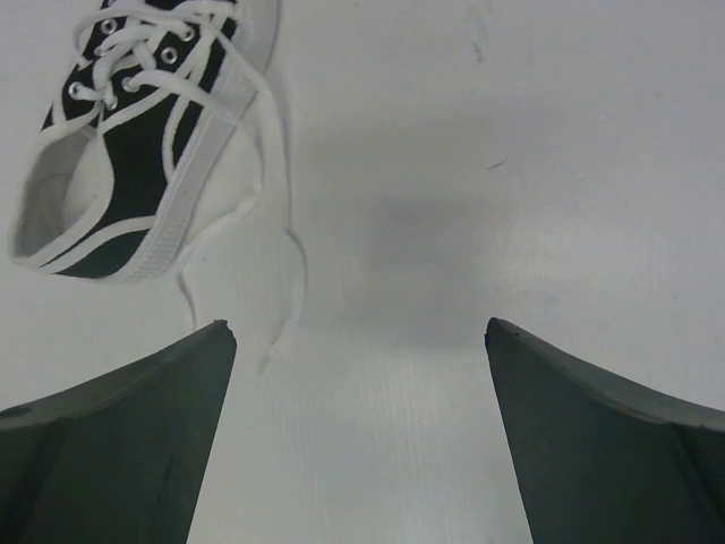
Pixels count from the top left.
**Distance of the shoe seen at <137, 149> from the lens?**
25.4 cm

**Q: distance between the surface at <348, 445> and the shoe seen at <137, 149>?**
23.6 cm

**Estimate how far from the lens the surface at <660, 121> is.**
26.9 cm

